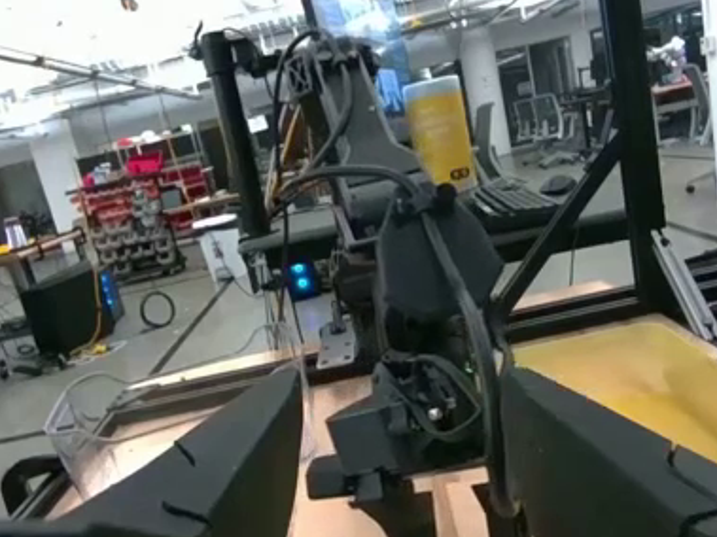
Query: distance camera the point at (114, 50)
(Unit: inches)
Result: 179.6 in
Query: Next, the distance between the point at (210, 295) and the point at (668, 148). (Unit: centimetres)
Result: 372.9 cm
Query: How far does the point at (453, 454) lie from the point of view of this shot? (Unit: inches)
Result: 13.3 in
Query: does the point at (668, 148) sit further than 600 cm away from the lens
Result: No
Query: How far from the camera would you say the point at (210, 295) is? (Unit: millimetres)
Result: 4827 mm
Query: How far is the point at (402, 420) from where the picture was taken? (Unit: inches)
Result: 12.3 in
